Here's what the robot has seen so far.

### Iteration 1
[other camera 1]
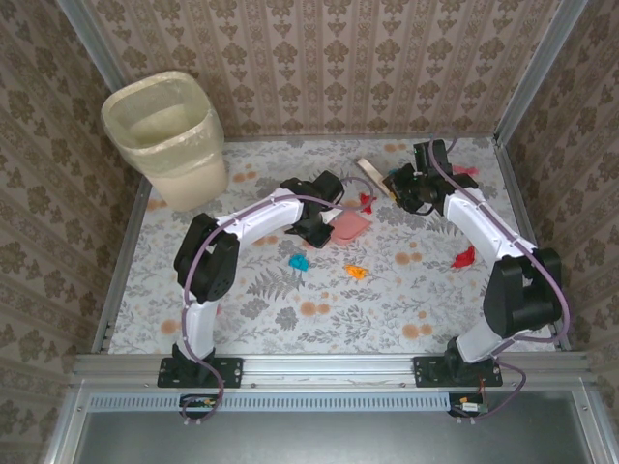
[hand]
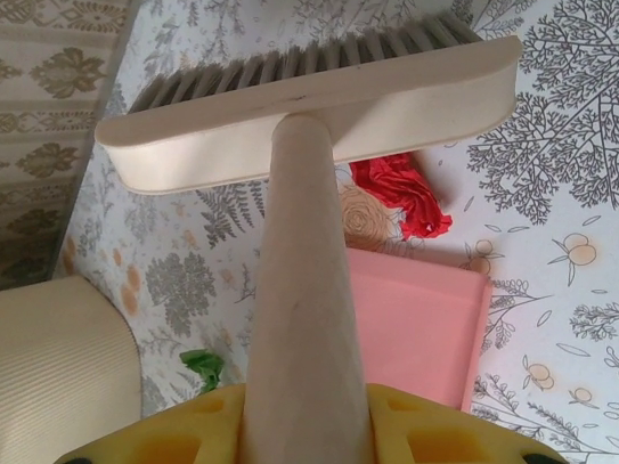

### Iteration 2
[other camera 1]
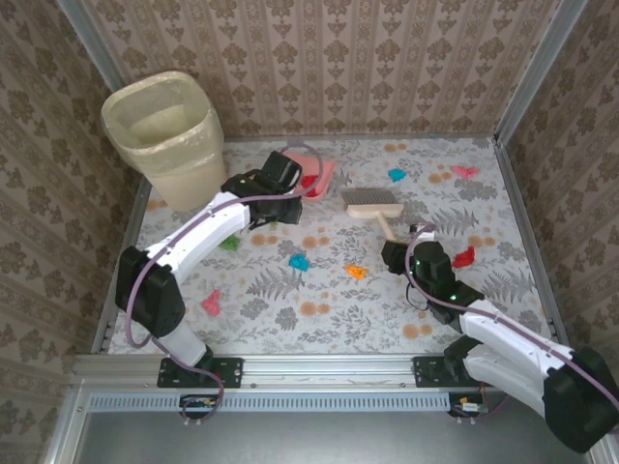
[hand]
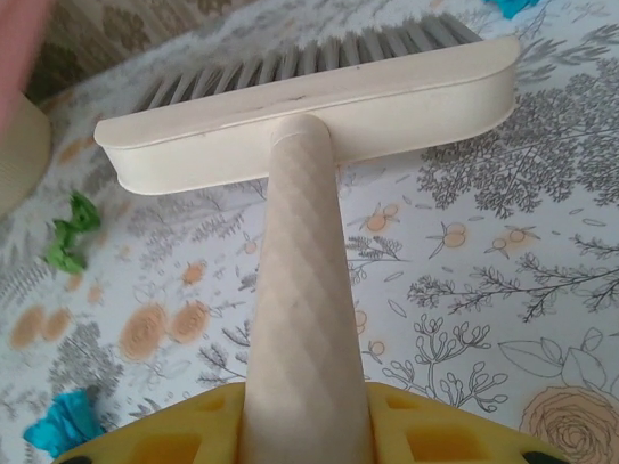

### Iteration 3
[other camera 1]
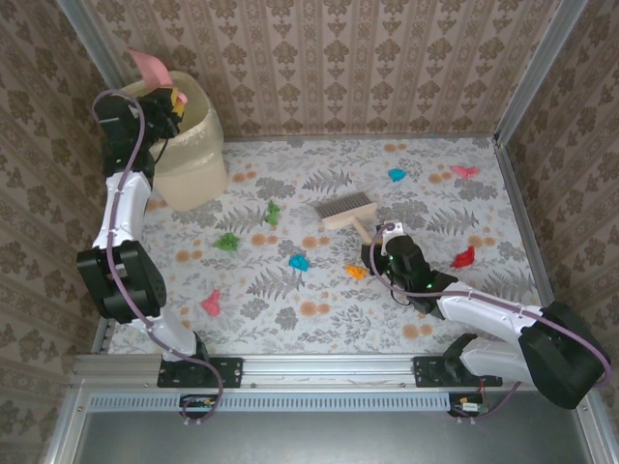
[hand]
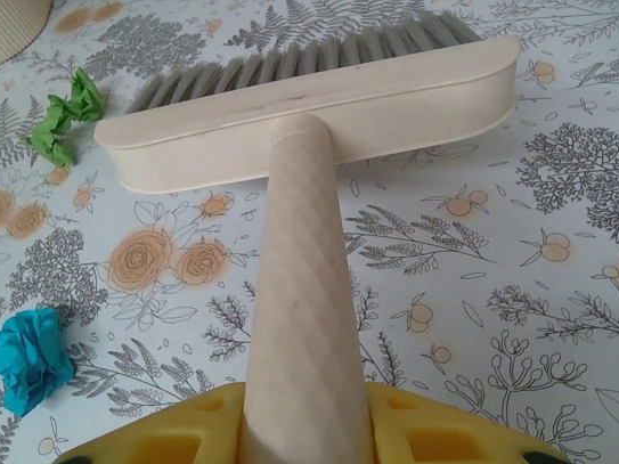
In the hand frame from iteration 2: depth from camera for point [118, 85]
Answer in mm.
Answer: 568
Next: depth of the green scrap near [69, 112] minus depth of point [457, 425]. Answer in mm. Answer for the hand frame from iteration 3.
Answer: 240
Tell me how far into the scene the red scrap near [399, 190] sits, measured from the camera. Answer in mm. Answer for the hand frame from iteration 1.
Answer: 235
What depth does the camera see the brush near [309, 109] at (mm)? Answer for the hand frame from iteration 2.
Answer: 148
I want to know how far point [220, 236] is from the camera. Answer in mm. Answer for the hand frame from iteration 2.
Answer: 324
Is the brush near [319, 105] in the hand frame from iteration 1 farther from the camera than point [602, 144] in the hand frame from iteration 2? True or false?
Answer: false
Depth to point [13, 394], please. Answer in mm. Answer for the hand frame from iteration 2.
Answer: 339
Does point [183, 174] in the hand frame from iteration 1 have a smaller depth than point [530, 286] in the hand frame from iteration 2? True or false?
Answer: true
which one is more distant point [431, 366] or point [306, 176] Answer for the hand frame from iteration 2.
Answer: point [431, 366]
